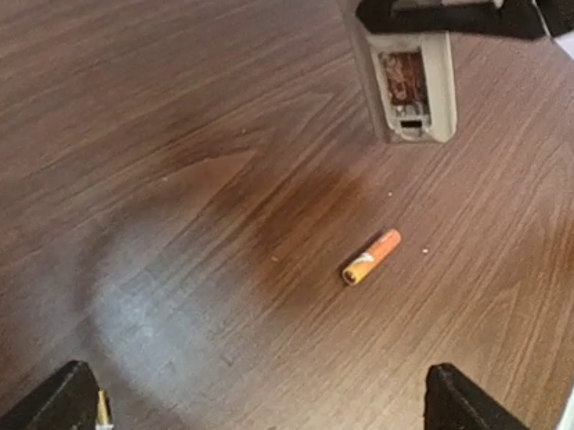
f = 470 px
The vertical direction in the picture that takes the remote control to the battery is down.
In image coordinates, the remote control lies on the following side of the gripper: right.
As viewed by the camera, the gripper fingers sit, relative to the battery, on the left.
